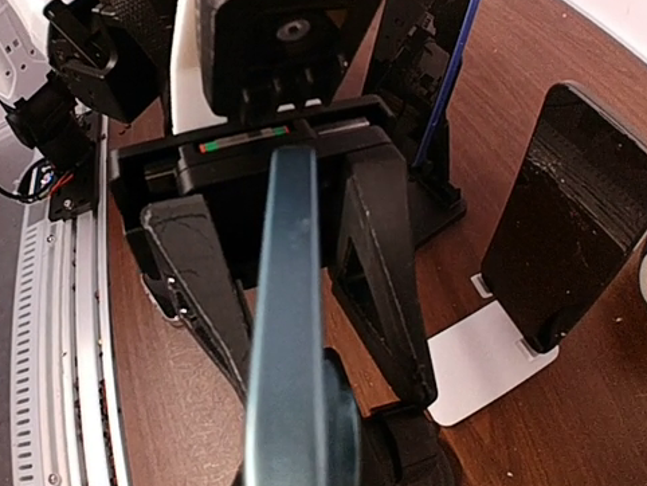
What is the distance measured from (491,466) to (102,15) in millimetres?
360

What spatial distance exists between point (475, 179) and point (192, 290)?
0.356 m

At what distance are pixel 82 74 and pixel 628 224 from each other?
0.874 ft

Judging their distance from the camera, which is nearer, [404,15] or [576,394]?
[404,15]

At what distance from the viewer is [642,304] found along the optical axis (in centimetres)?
31.7

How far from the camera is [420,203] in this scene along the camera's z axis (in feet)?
1.324

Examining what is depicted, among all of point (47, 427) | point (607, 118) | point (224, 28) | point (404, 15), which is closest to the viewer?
point (224, 28)

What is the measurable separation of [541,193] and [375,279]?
12.0 cm

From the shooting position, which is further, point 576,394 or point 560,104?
point 576,394

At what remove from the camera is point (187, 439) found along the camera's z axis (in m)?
0.326

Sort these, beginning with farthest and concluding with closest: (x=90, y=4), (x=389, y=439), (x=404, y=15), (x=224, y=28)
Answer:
(x=404, y=15) > (x=90, y=4) > (x=389, y=439) > (x=224, y=28)

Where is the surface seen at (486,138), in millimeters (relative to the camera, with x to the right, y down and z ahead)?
(169, -105, 441)

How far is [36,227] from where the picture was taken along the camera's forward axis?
0.482 meters

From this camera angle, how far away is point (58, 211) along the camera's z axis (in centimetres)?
47.8

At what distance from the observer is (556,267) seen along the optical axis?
21.0cm

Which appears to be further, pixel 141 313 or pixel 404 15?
pixel 141 313

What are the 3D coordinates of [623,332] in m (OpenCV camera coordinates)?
(0.242, 0.075, 0.310)

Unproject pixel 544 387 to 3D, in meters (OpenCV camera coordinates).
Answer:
(0.165, 0.109, 0.303)

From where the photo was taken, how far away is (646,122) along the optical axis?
41.7cm

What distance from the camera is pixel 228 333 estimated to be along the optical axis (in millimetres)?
116

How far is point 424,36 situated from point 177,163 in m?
0.197

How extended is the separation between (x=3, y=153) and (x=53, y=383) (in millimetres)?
443

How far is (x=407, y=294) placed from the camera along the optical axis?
129mm
